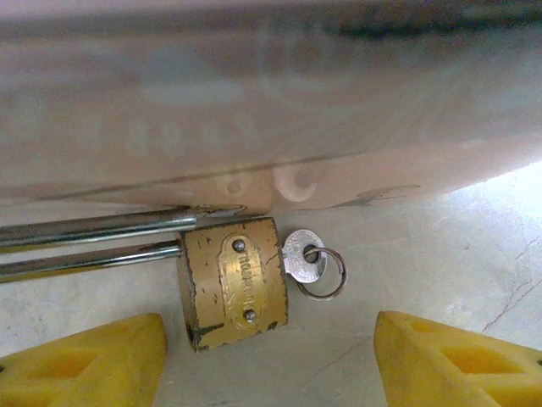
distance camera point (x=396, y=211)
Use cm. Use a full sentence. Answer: Point (x=396, y=211) is at a depth of 10.3 cm.
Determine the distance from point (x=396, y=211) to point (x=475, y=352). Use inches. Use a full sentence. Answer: As the crow flies, point (x=396, y=211) to point (x=475, y=352) is 1.7 in.
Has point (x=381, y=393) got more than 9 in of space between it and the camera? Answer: No.
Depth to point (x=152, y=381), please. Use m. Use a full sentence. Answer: From where the picture was taken, point (x=152, y=381) is about 0.085 m away.
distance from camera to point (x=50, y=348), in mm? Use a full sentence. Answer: Point (x=50, y=348) sits 70 mm from the camera.
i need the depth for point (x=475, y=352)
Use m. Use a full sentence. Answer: Point (x=475, y=352) has a depth from the camera of 0.070 m.
